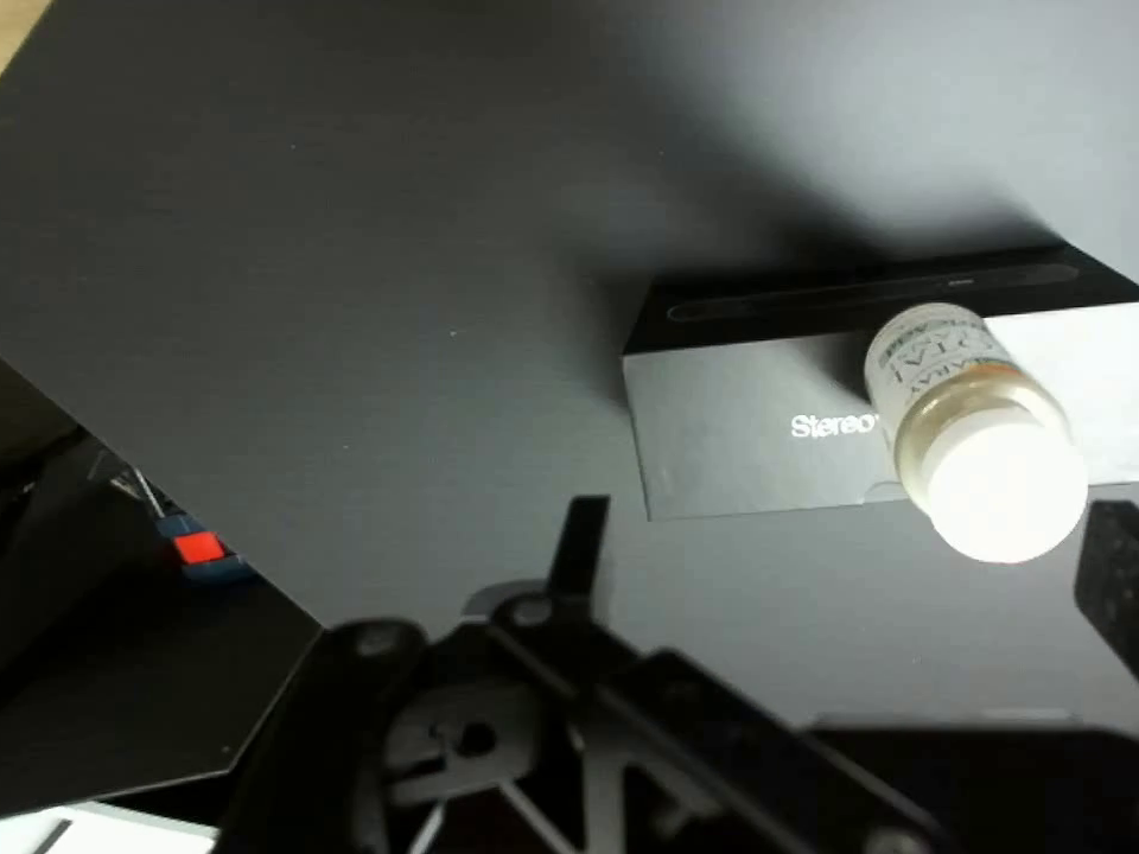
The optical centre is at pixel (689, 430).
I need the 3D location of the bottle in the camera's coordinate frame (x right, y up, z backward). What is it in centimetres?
(7.5, 0.2, -22.8)
